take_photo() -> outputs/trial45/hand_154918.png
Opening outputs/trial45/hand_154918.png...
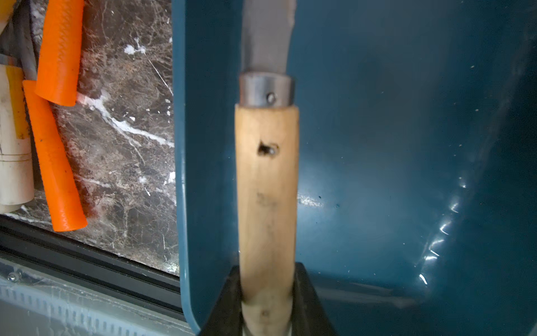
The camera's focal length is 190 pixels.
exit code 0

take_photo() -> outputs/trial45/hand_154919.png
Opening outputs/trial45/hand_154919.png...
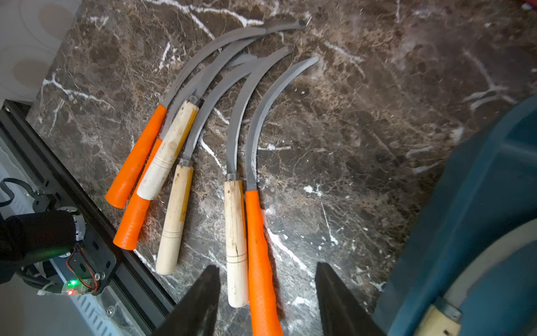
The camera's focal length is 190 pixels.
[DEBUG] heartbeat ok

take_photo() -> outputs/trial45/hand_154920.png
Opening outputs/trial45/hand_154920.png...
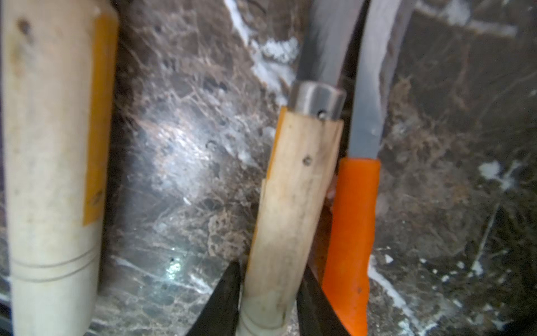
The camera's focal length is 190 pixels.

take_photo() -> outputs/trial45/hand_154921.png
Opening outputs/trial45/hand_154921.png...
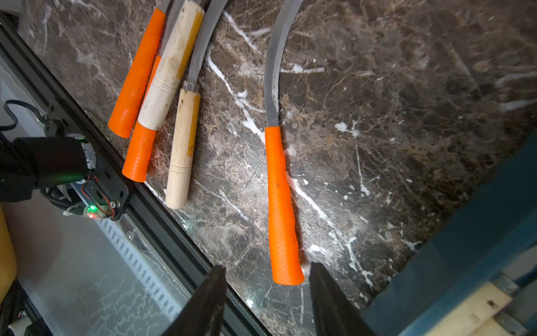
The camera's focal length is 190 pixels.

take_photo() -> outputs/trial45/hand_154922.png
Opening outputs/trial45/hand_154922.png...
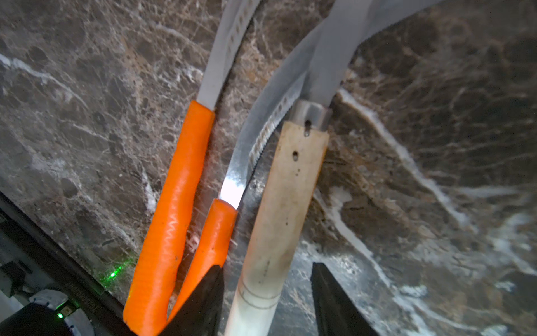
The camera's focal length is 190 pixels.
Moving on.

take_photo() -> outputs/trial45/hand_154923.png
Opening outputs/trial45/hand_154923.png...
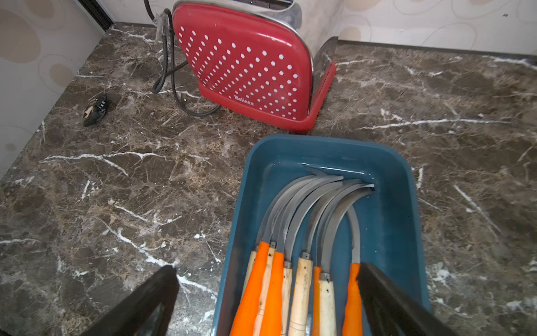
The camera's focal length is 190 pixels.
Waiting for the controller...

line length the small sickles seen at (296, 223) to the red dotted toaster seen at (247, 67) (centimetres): 25
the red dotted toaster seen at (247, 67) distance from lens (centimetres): 29
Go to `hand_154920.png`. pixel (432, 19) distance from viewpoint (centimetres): 6
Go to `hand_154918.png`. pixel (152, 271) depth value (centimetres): 23
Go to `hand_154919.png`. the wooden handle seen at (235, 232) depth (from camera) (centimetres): 21
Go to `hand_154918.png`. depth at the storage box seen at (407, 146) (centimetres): 17
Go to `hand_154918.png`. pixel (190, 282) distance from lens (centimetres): 14
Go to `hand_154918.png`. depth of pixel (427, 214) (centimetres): 18
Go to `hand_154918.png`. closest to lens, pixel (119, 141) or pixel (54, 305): pixel (119, 141)
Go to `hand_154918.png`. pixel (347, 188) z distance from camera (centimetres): 18
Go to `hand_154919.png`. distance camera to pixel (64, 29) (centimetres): 39
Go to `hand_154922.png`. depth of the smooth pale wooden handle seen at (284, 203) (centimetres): 8
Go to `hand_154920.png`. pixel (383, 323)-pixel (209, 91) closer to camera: pixel (209, 91)
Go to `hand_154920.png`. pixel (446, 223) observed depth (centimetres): 9
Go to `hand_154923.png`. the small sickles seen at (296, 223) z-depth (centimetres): 32
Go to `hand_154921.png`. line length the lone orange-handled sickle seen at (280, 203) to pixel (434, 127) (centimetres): 14
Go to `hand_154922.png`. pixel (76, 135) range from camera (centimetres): 13
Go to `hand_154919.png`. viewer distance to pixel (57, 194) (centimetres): 31
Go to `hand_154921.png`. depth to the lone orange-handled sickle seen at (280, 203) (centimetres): 18
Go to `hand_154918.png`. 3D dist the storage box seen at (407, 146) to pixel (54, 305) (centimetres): 47
